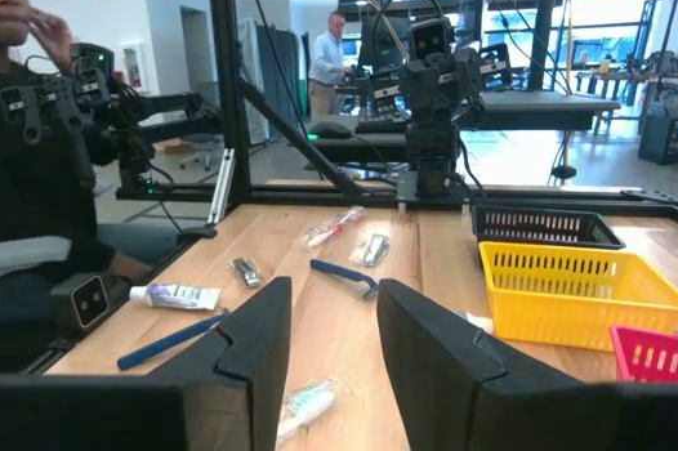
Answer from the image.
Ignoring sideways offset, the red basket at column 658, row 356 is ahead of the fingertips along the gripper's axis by 15.4 cm.
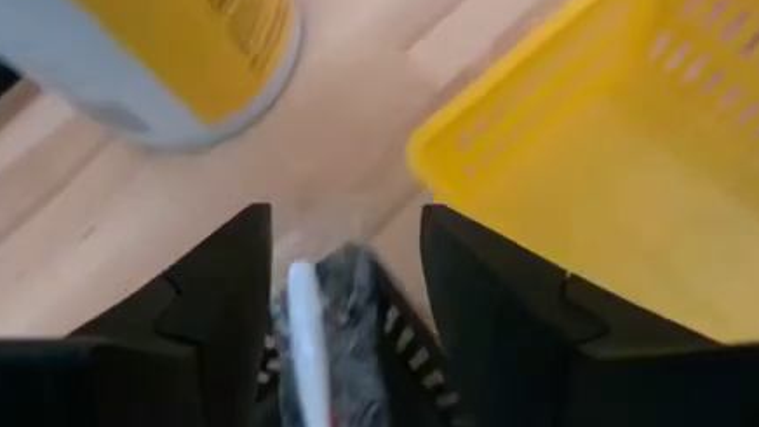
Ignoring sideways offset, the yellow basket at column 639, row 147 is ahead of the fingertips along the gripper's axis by 9.2 cm.
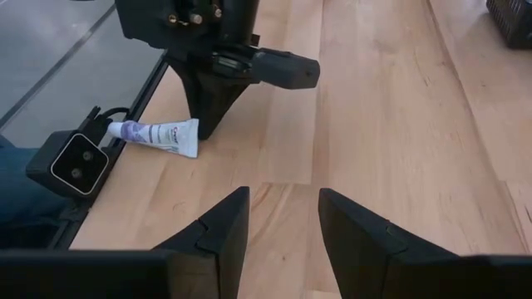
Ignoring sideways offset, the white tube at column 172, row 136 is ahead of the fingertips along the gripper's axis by 15.2 cm.
